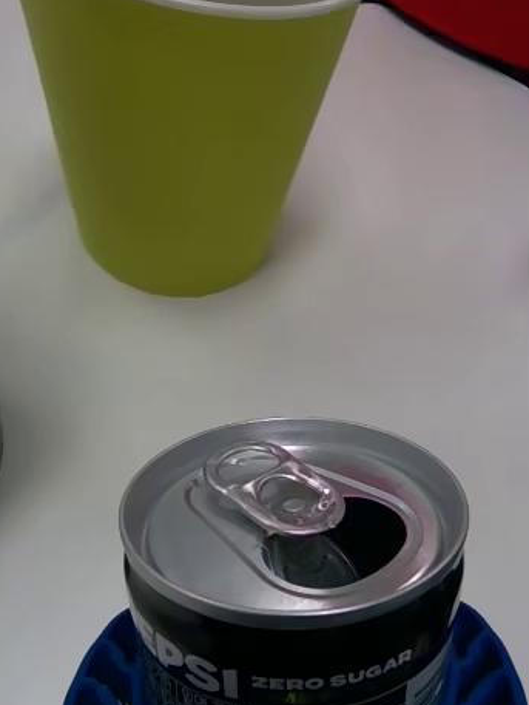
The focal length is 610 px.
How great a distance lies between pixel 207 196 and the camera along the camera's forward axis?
0.386 meters

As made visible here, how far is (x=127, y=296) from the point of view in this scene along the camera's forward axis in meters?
0.469

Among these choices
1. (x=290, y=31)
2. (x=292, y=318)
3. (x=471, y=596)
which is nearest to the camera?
(x=290, y=31)

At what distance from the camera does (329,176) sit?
59.6 cm

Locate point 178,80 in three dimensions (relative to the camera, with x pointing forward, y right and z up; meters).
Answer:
(0.312, -0.042, 0.132)

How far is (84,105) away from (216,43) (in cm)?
9.4

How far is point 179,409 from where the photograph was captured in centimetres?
42.1

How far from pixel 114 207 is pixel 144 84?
10.3 centimetres

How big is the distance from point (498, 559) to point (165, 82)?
1.154 feet

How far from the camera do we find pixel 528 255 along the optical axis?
1.909ft

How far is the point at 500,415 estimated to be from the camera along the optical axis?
464mm

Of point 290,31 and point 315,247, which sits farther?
point 315,247

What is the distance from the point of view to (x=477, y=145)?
26.45 inches

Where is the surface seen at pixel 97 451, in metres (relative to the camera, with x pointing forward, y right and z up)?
(0.394, -0.107, -0.064)

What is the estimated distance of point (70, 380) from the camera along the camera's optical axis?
42.1cm

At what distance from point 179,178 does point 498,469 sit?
300mm

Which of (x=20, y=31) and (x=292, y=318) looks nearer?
(x=292, y=318)

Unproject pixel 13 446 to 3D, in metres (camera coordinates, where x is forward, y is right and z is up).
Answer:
(0.386, -0.158, -0.060)

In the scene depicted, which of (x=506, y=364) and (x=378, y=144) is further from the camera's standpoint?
(x=378, y=144)

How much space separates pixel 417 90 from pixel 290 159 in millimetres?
393

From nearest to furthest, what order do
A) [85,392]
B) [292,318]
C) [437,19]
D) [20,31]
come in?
1. [85,392]
2. [292,318]
3. [20,31]
4. [437,19]

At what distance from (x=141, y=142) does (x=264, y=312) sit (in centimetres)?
17.1

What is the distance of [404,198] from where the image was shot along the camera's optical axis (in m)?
0.598
